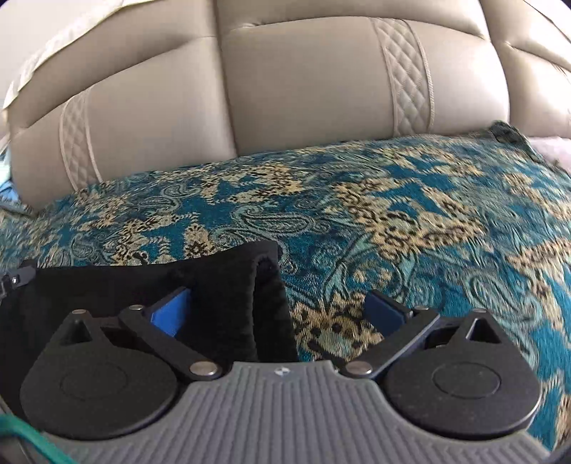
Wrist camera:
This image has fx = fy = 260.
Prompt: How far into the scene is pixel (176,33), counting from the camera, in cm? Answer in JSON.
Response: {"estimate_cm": 39.1}

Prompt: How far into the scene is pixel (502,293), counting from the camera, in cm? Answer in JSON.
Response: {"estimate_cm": 12.9}

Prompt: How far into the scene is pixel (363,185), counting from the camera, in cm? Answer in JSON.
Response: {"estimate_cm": 25.1}

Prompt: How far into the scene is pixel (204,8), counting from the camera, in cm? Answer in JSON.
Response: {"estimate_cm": 38.2}

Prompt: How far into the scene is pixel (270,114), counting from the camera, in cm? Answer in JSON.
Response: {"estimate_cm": 43.0}

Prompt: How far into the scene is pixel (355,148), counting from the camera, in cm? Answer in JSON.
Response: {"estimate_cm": 35.7}

